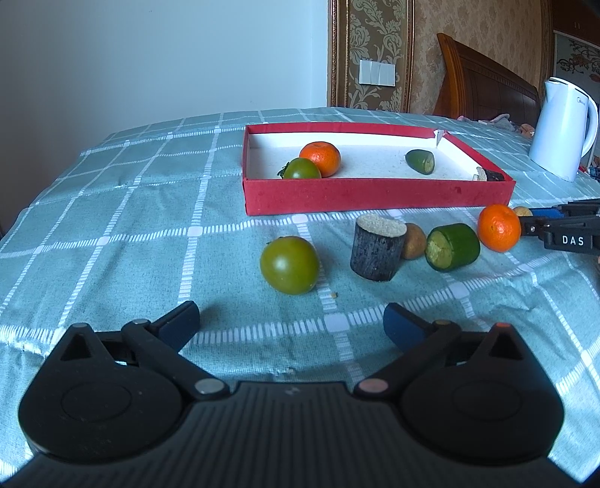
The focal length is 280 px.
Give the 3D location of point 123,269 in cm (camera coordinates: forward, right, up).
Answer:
(18.5, -12.9, -2.4)

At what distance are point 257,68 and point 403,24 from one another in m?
0.61

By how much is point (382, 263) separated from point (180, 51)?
0.82 meters

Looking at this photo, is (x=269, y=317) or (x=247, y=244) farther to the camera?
(x=247, y=244)

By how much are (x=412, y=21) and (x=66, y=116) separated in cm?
126.5

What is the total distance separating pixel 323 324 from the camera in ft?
0.50

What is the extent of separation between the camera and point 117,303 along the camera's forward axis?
158 mm

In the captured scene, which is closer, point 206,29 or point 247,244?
point 247,244

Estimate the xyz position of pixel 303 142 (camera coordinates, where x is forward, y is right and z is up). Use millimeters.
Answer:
(385, 16, 135)

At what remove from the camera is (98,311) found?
15.0 cm

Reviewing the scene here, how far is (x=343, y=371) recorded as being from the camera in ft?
0.42

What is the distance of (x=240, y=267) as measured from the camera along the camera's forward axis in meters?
0.19

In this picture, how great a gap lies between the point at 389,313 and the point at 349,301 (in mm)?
39

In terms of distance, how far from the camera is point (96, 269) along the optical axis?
181 mm

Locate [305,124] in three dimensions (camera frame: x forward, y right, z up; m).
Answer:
(0.378, 0.020, 0.162)

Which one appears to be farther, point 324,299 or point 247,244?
point 247,244

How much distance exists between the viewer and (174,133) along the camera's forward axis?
0.47 m

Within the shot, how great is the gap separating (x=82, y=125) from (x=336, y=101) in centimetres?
82.1

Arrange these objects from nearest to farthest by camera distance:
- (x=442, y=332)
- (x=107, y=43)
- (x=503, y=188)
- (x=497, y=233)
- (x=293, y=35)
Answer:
(x=442, y=332) < (x=497, y=233) < (x=503, y=188) < (x=107, y=43) < (x=293, y=35)

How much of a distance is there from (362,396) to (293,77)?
3.155 feet

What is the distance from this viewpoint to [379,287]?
176 mm

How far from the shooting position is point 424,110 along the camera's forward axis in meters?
1.12

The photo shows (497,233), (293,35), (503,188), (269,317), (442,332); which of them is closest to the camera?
(442,332)
